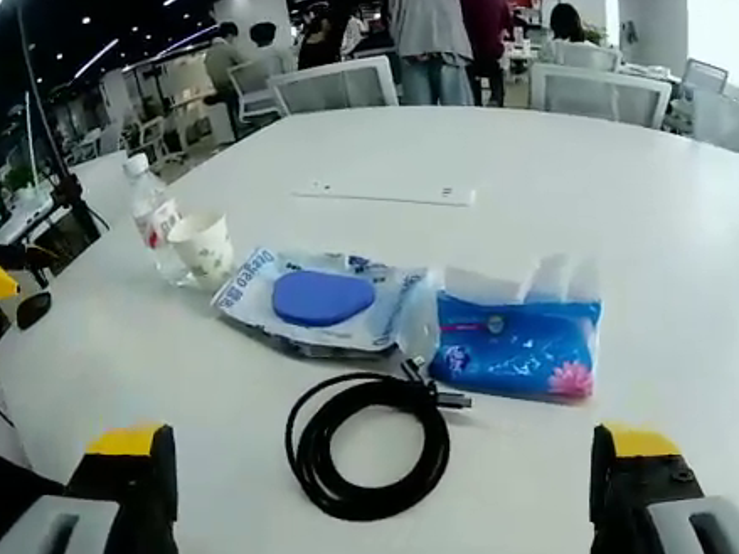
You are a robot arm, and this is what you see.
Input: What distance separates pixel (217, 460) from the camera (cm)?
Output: 24.1
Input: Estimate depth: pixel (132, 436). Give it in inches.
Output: 3.0
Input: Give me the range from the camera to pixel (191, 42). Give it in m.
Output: 4.224
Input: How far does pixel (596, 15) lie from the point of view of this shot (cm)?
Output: 334.0
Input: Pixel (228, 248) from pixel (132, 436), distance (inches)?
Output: 13.9
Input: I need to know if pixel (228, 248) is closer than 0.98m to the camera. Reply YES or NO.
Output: YES
